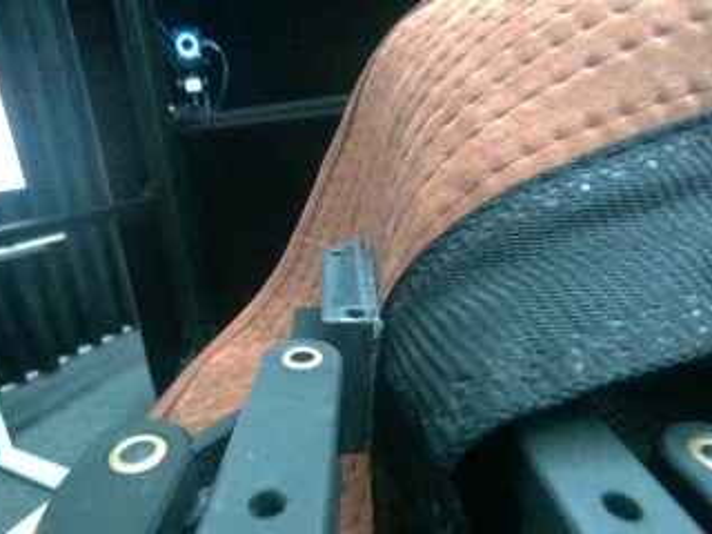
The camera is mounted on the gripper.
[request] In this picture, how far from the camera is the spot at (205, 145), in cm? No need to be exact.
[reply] 128 cm
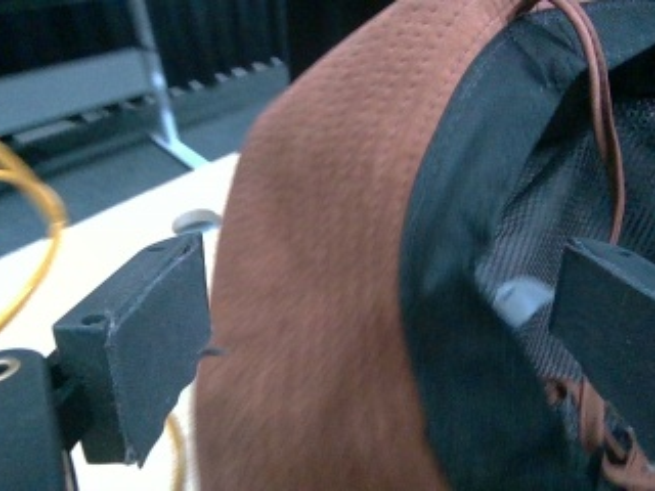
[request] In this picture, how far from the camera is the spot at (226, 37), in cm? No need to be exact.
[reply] 219 cm
